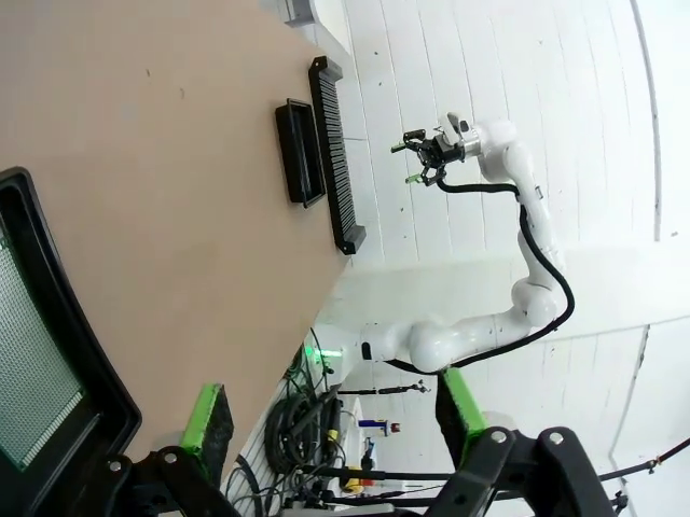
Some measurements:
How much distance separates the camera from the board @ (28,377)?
0.173 m.
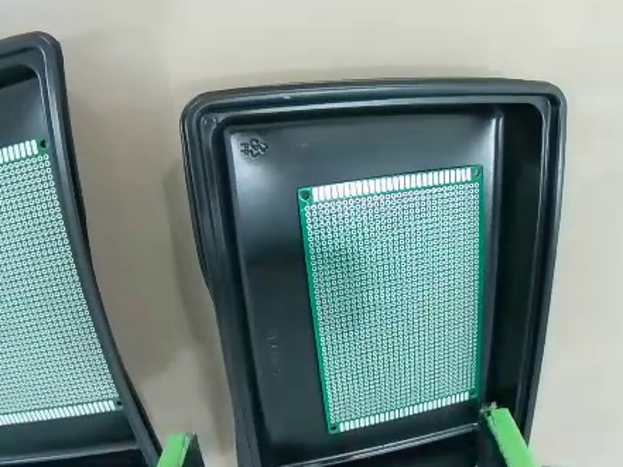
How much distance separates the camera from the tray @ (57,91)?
0.138 m.
